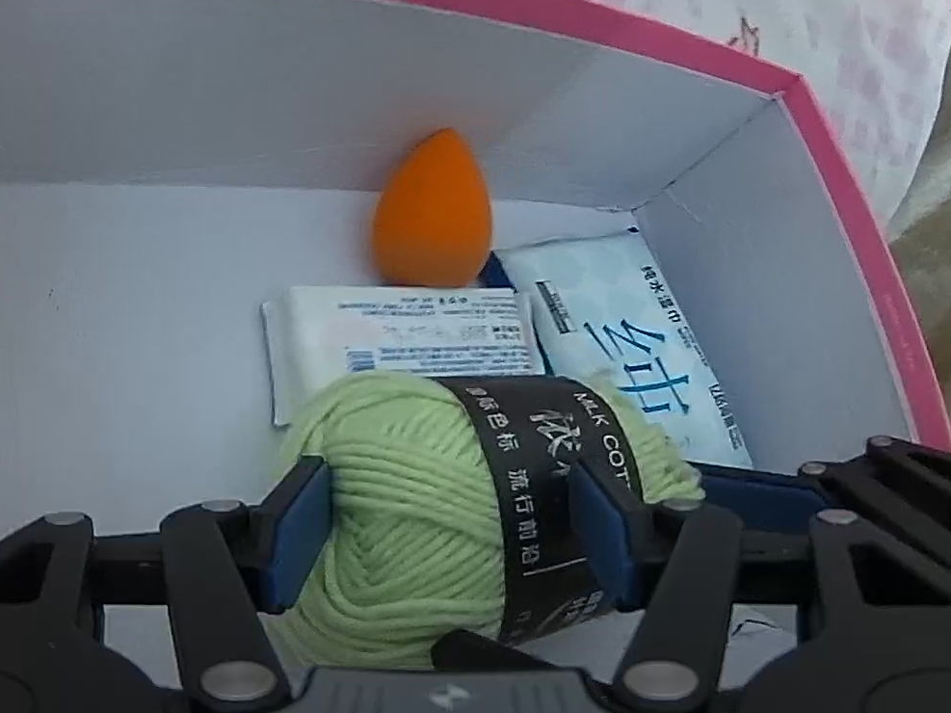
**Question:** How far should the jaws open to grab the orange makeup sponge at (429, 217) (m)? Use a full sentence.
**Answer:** The orange makeup sponge at (429, 217) has a width of 0.038 metres.

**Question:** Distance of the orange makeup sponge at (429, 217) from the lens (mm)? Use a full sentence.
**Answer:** Looking through the camera, the orange makeup sponge at (429, 217) is about 229 millimetres away.

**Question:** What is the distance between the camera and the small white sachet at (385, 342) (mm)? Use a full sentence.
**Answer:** The distance from the camera to the small white sachet at (385, 342) is 215 millimetres.

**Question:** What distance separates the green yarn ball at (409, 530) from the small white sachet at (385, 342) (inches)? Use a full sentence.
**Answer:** A straight line from the green yarn ball at (409, 530) to the small white sachet at (385, 342) would be 3.2 inches long.

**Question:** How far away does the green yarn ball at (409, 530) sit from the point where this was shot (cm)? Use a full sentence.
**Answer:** In this image, the depth of the green yarn ball at (409, 530) is roughly 14.1 centimetres.

